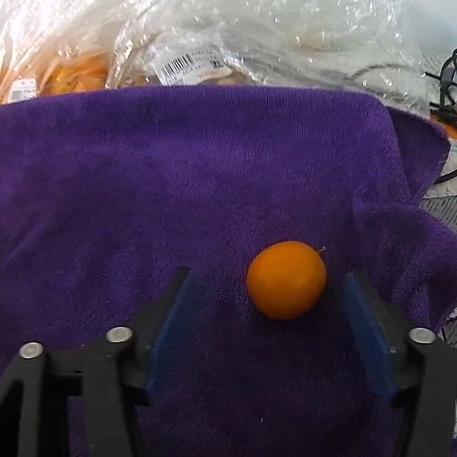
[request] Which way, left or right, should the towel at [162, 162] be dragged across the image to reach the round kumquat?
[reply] right
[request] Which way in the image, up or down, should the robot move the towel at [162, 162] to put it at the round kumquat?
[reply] down
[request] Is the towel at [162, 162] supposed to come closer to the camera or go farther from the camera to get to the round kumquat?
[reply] closer
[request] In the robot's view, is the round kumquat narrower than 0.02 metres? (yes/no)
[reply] no
